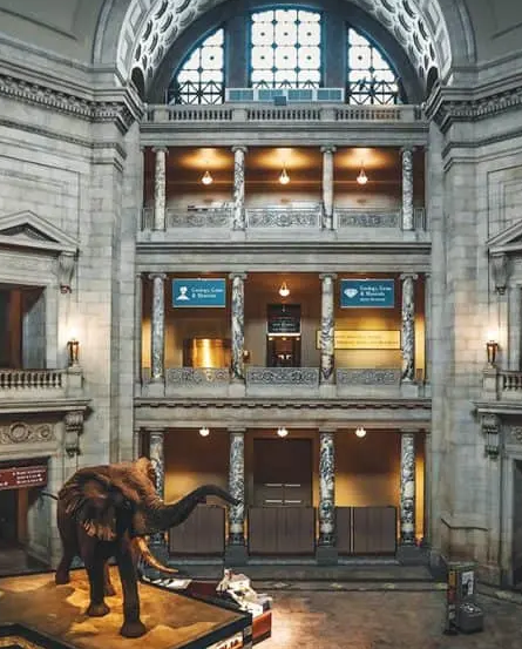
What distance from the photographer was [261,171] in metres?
27.2

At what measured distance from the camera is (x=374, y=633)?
18.4 metres

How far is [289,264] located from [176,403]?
5.45 metres

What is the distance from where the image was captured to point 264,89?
26339mm

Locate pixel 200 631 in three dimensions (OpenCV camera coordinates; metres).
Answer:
(-1.05, 5.32, 14.29)

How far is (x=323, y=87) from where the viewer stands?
27.2 meters

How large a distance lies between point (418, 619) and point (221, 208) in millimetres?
13164

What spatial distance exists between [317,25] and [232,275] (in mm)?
10263

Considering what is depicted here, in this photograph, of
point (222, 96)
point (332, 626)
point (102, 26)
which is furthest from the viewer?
point (222, 96)

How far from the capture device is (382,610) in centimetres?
1994

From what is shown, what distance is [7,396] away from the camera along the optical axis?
2068 centimetres

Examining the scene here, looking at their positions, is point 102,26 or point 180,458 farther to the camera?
point 180,458

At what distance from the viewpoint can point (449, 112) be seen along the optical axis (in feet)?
72.3

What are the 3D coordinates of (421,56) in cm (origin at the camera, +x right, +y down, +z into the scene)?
(546, -909, 2559)

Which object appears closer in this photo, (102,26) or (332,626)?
(332,626)

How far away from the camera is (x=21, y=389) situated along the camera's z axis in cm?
2097

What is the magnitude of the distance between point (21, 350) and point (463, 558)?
13704 millimetres

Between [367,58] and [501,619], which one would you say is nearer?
[501,619]

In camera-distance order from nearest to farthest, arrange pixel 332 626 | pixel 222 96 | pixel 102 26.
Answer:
1. pixel 332 626
2. pixel 102 26
3. pixel 222 96

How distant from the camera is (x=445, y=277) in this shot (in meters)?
23.3

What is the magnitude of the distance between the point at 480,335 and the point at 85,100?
1317 centimetres

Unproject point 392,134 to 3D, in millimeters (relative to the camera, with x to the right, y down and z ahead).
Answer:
(4177, -6048, 24202)

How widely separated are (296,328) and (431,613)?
11.3 m
